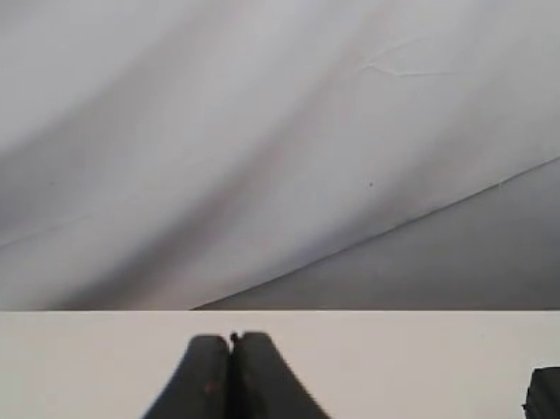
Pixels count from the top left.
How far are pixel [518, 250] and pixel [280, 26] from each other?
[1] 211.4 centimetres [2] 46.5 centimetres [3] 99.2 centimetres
2

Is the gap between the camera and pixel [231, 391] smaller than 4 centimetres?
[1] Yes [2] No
2

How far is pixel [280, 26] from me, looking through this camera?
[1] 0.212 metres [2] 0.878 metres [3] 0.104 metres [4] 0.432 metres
2

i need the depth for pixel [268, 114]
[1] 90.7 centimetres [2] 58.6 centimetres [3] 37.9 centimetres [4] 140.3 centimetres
1

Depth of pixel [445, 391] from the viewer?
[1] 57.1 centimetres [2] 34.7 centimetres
1

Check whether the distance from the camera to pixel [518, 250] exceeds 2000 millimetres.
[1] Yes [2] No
2

